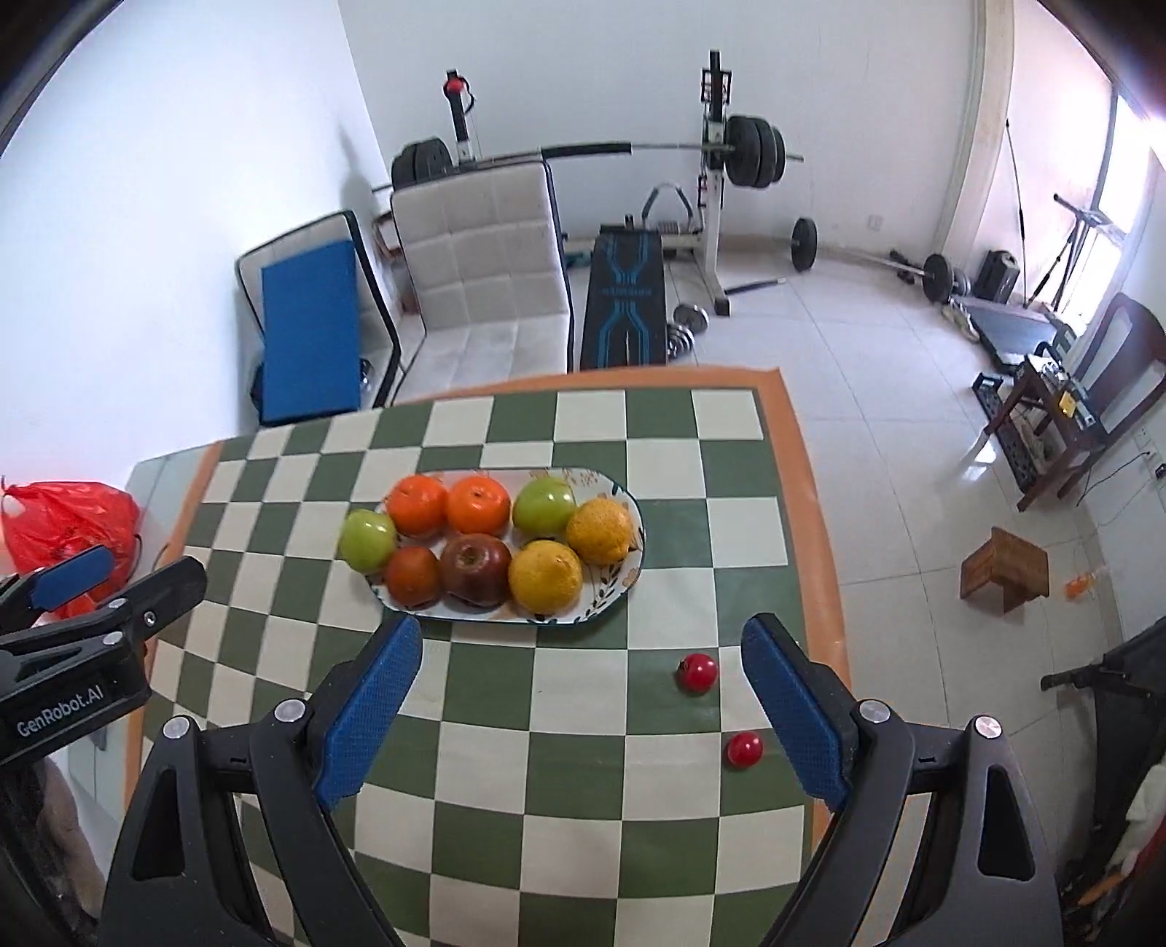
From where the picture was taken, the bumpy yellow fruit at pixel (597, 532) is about 36.8cm away.
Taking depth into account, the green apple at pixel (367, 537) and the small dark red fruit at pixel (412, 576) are 5.7cm apart.
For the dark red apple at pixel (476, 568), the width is 5.9cm.
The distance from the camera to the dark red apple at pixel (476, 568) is 36.0cm.
